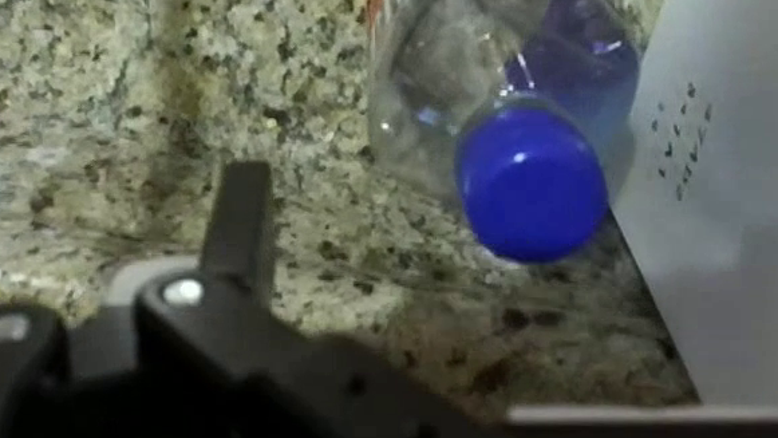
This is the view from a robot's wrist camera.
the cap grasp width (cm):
3.0
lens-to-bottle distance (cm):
23.2
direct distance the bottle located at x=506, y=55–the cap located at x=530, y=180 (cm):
3.9
